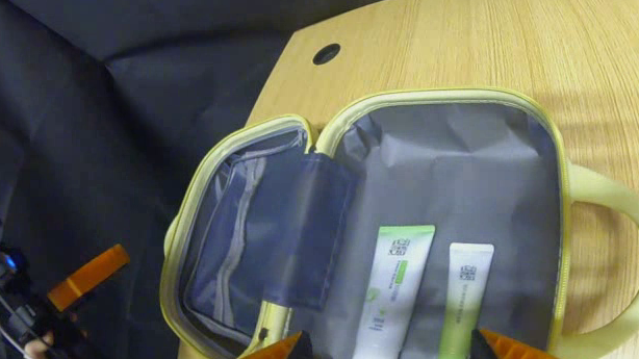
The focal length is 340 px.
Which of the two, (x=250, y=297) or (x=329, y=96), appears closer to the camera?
(x=250, y=297)

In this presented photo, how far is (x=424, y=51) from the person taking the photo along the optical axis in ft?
1.395

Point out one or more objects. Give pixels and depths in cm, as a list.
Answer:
- white tube (389, 298): 27.9 cm
- green tube (463, 308): 23.6 cm
- suitcase (442, 157): 32.3 cm

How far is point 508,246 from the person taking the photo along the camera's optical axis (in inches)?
9.39

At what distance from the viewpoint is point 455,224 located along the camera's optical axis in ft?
0.927

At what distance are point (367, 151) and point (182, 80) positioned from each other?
0.513 metres

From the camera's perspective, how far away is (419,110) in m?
0.309

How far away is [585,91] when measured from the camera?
255 mm

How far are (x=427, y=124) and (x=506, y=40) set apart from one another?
19.5 centimetres

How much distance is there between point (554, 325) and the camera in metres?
0.149

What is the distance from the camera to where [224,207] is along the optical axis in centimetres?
46.2

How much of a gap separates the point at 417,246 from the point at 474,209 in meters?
0.065

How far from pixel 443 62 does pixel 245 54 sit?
1.445ft

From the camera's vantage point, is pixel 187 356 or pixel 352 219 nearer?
pixel 352 219

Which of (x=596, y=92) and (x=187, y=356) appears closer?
(x=596, y=92)

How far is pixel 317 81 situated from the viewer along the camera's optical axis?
54.8cm

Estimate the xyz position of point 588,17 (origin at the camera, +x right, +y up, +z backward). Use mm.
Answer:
(329, 252, -277)

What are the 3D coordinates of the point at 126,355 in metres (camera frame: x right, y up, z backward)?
(-0.654, -0.603, -0.796)
